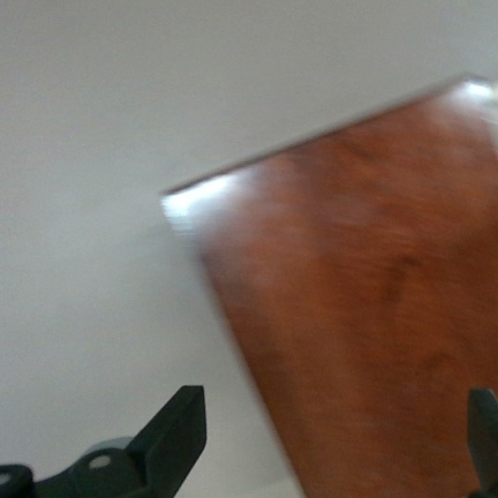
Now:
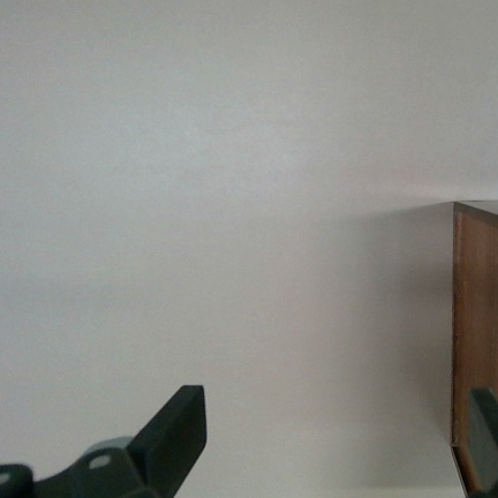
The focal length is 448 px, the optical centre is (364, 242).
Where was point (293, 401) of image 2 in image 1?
hidden
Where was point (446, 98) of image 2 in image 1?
[188, 84]
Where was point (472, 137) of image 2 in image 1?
[229, 113]
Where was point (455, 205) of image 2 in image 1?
hidden
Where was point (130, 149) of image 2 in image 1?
out of view
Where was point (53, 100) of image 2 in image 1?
out of view
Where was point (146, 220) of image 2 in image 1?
out of view
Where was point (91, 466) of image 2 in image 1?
on the gripper
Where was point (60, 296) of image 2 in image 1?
out of view
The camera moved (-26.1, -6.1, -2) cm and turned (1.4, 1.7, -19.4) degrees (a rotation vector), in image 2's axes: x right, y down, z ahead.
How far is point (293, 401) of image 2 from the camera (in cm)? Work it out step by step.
Same point in image 1: hidden, so can't triangulate
Depth ≈ 62.3 cm
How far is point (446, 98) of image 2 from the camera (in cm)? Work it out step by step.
Same point in image 1: (188, 84)
Lens distortion: small
Without the rotation = (188, 84) rotated by (-1.4, -1.7, 19.4) degrees = (236, 43)
Shift in x = 236 − 446 = -210 px
Pixels from centre = 236 − 364 = -128 px
Depth = (focal length × move right − pixels from centre × move ahead) / shift = (448 × (-26.1) − (-128) × (-2)) / (-210) = (-11692.8 − 256) / (-210) = -11948.8 / (-210) = 56.9 cm
